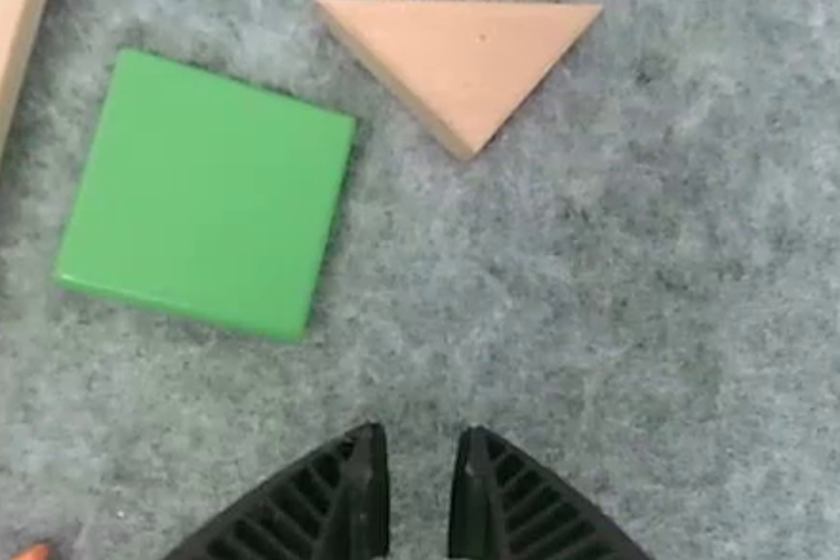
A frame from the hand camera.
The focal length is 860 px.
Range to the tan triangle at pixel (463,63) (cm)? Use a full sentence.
Seen from the camera, the tan triangle at pixel (463,63) lies at a depth of 13.3 centimetres.

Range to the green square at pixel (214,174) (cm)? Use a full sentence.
Seen from the camera, the green square at pixel (214,174) lies at a depth of 12.1 centimetres.

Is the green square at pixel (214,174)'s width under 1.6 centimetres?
no

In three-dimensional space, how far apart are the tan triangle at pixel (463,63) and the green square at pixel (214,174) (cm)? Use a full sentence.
The distance of the tan triangle at pixel (463,63) from the green square at pixel (214,174) is about 4.2 centimetres.

